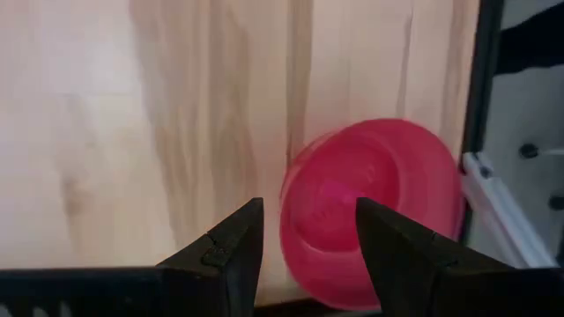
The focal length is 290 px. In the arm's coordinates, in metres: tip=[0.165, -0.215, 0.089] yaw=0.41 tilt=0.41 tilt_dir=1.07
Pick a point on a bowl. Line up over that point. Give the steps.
Bowl: at (337, 201)
Where the gripper would land: (249, 172)
Offset right in the picture ≈ 0.067 m
Offset up in the picture ≈ -0.024 m
Picture right, in the arm's axes = (cos(yaw), sin(yaw)) = (cos(0.41), sin(0.41)) = (0.917, 0.399)
Picture up, in the arm's axes = (-sin(yaw), cos(yaw)) = (-0.399, 0.917)
Move = offset right * picture right + offset up * picture up = 0.067 * (0.917, 0.399) + (-0.024) * (-0.399, 0.917) = (0.071, 0.005) m
Goal = tip + move = (0.165, -0.215) + (0.071, 0.005) = (0.236, -0.210) m
Distance to move = sqrt(0.071^2 + 0.005^2) = 0.071 m
Lined up before moving (within 0.02 m)? 0.071 >= 0.02, so no
